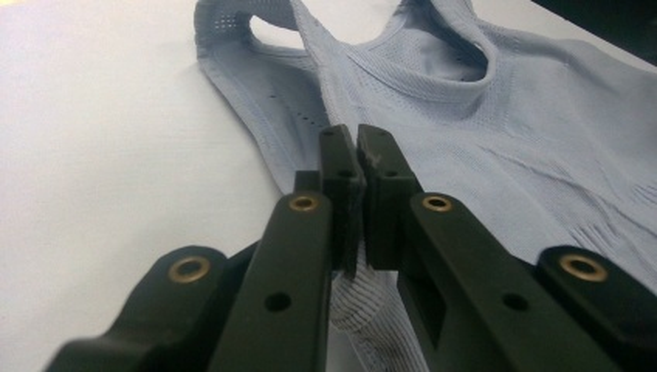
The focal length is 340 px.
- What depth does the camera see pixel (x=332, y=346) at? I need it in centimetres. Tell me briefly.
- Roughly 12.8 cm from the viewpoint.
- Pixel (x=343, y=27) — depth? I need it in centimetres. Tell me briefly.
- Pixel (x=343, y=27) sits about 26.9 cm away.
- Compute the norm of the vector from pixel (x=19, y=233) to pixel (x=344, y=245). I need it in centimetres. Tell me briefly.
- Around 13.5 cm, point to point.
- Could you estimate how far pixel (x=6, y=169) is from the camera? I need it in centimetres. Tell me briefly.
- I'd estimate 14.7 cm.
- Is pixel (x=653, y=231) nearer to the point the photo was taken from than pixel (x=344, y=245)?
- no
